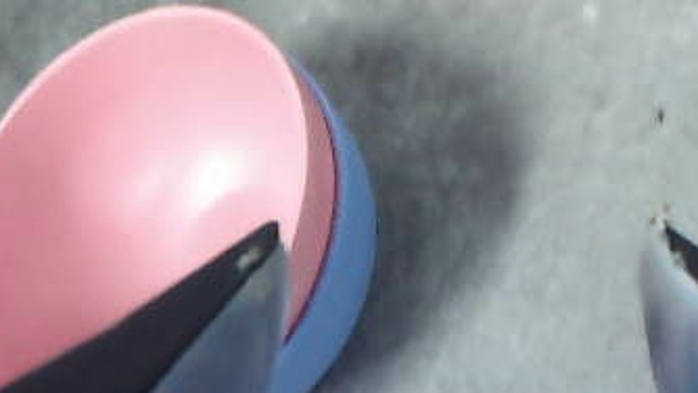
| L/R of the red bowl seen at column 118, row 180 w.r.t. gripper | Left. |
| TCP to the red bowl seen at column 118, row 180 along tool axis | 20.7 centimeters. |
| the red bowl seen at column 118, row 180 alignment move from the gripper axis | Left 13.3 centimeters; down 10.1 centimeters. |
